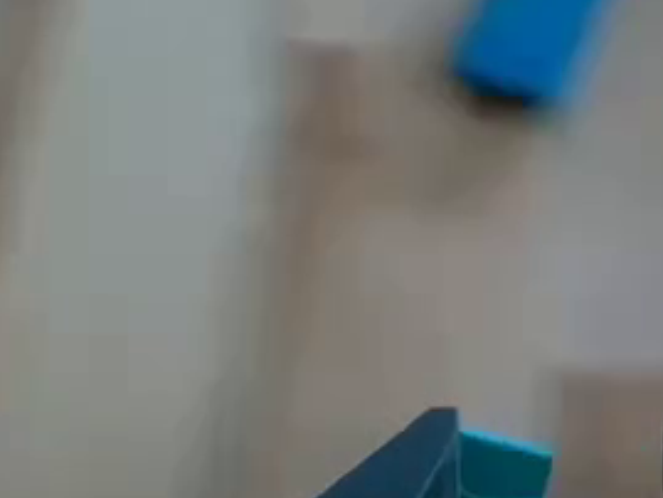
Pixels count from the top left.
(1) I'm wondering how far the surface at (309, 173) is from the tiny teal clip seen at (504, 472). In centimetres, please.
Solution: 5.9 cm
(2) Of the surface at (435, 57) and the tiny teal clip seen at (504, 472), which one is farther from the camera?
Solution: the surface at (435, 57)
(3) Tell me how far into the scene the surface at (284, 208) sits, measured from the camera. In centimetres, please.
Solution: 13.4 cm
